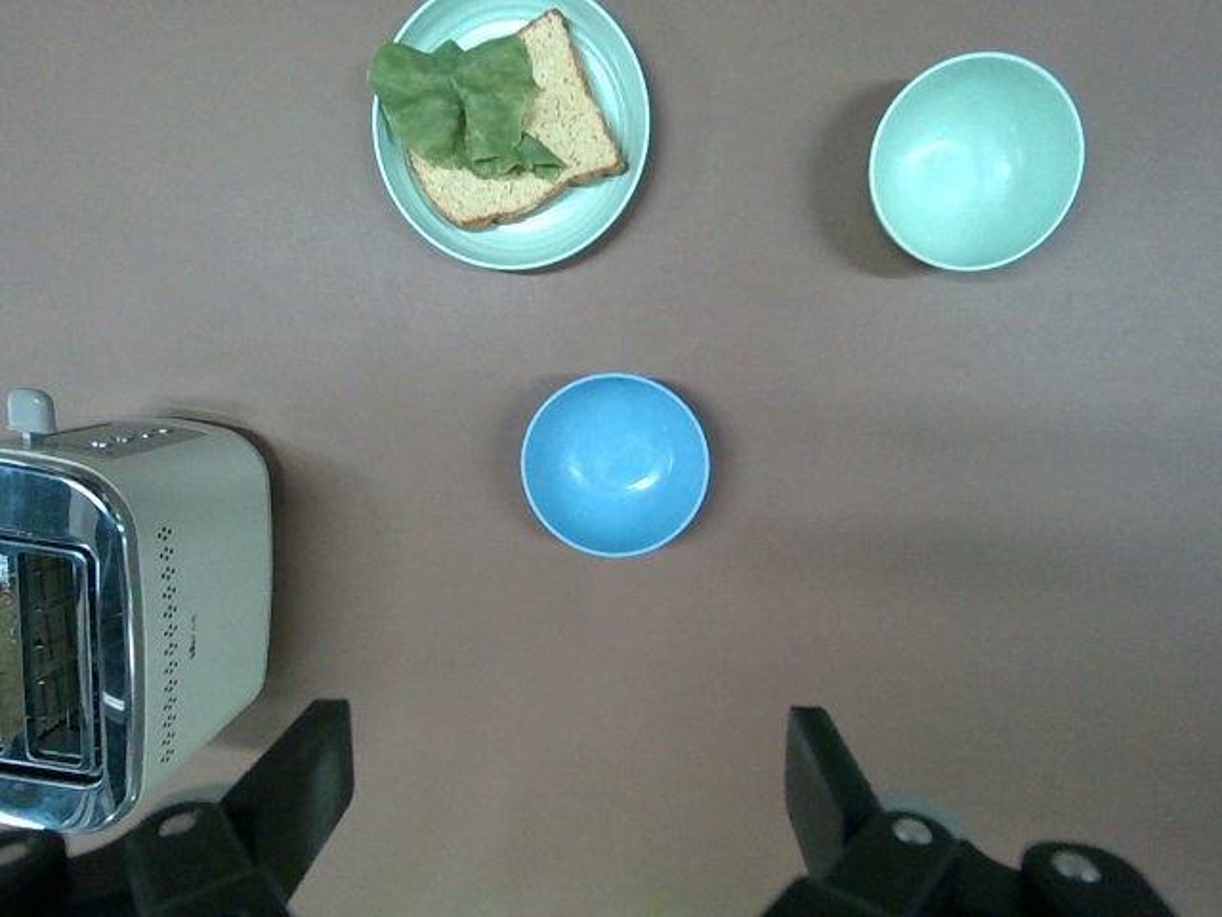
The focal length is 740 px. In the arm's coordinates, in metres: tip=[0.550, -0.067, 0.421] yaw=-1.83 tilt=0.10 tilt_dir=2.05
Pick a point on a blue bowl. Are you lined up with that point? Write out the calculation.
Blue bowl: pixel (613, 447)
Going straight down, the gripper lands at: (642, 463)
Gap right in the image ≈ -0.022 m
Gap up in the image ≈ 0.013 m
Image right, in the arm's axes = (cos(yaw), sin(yaw)) = (cos(-1.83), sin(-1.83)) = (-0.256, -0.967)
Image up, in the arm's axes = (-sin(yaw), cos(yaw)) = (0.967, -0.256)
Move = gap right · image right + gap up · image up = -0.022 · (-0.256, -0.967) + 0.013 · (0.967, -0.256) = (0.018, 0.018) m
Goal = tip + move = (0.550, -0.067) + (0.018, 0.018) = (0.568, -0.049) m
Length of the move = √(0.018² + 0.018²) = 0.025 m
Lined up (within 0.02 m)? 0.025 ≥ 0.02, so no
